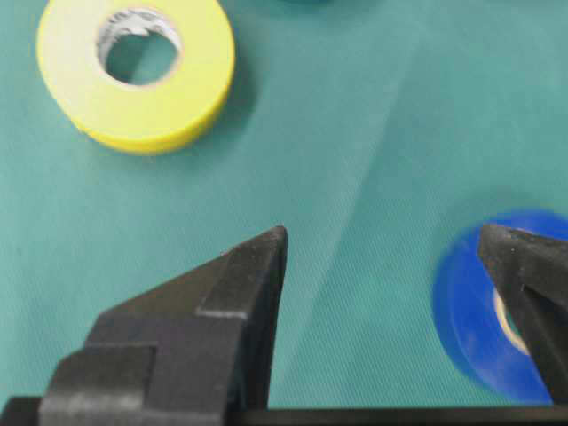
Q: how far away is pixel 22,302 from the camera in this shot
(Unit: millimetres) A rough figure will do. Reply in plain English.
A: Roughly 223mm from the viewpoint.
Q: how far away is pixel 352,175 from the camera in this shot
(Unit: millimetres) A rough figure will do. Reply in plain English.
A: Roughly 248mm from the viewpoint.
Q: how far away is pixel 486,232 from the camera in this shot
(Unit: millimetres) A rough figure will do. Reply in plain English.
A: Roughly 161mm from the viewpoint.
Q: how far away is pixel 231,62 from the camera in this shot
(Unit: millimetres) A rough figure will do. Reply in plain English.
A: Roughly 230mm from the viewpoint.
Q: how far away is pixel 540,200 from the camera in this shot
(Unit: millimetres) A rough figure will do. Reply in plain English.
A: Roughly 256mm from the viewpoint.
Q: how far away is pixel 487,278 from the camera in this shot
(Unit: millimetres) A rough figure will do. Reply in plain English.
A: Roughly 229mm from the viewpoint.
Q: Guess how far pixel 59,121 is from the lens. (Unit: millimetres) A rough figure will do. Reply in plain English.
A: 237mm, roughly.
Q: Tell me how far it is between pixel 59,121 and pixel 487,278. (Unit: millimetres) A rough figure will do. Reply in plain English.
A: I'd say 184mm.
